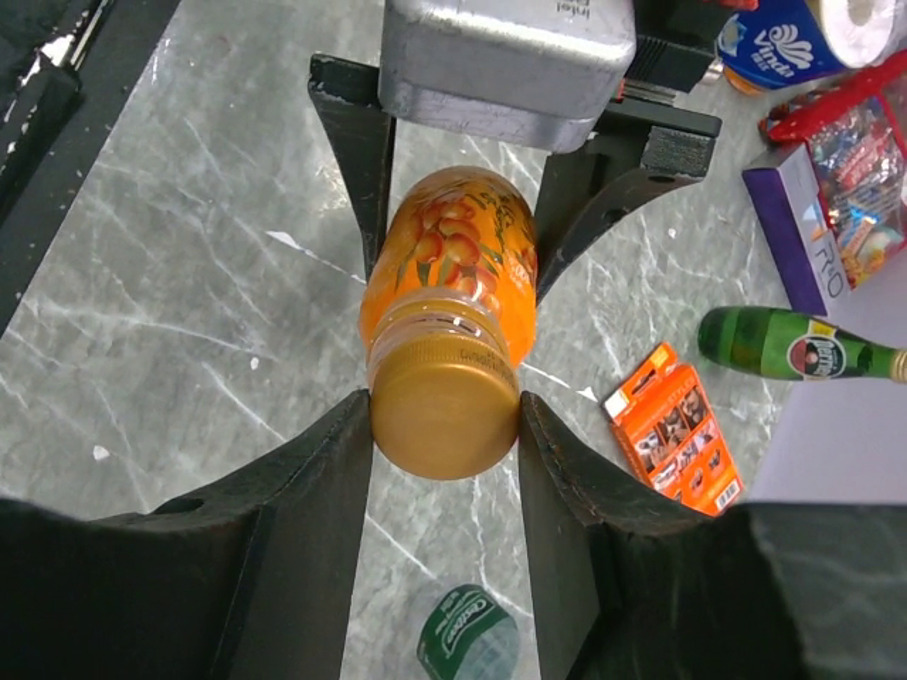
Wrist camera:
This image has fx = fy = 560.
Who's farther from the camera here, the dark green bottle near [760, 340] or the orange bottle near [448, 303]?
the dark green bottle
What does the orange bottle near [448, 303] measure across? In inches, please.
2.3 inches
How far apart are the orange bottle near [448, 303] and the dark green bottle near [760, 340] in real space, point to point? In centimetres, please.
45.4 centimetres
